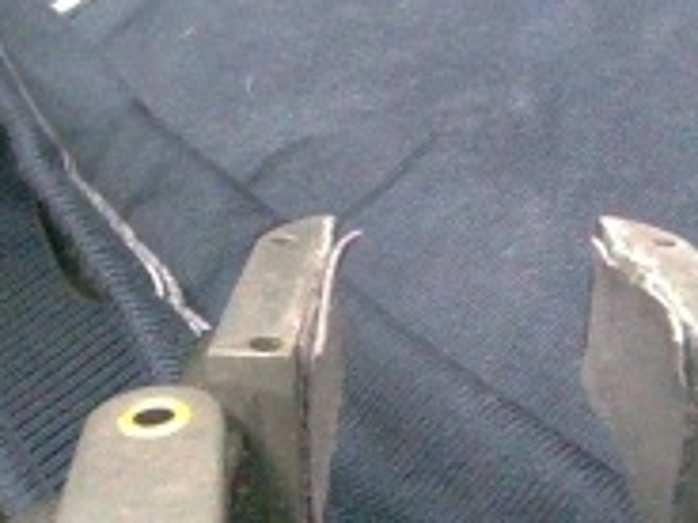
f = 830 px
1. Camera-to-spot at pixel <100, 9> range? Tell me briefly.
32.7 cm.
2. Is the spot at pixel <536, 380> more than 10 cm from where the picture was taken? Yes or no?
yes
3. Work out how far the spot at pixel <430, 396> is from the spot at pixel <536, 380>. Tell me briefly.
About 2.3 cm apart.
